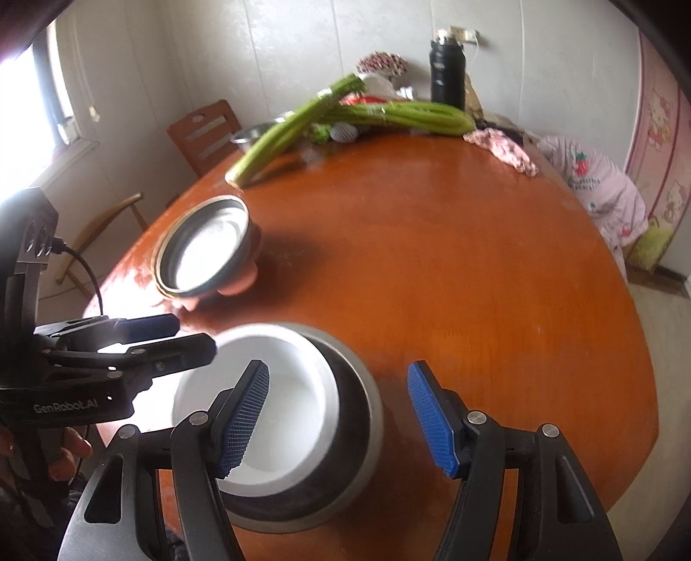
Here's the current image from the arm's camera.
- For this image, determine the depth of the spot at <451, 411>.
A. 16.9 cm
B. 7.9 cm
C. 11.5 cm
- B
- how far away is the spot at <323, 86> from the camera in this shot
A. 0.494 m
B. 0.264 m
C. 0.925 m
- C
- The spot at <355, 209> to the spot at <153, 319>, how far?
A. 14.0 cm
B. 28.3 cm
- B
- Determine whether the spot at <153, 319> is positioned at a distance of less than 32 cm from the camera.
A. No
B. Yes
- B
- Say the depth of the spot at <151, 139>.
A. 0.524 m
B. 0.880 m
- B
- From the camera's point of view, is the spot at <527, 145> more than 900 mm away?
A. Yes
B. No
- B
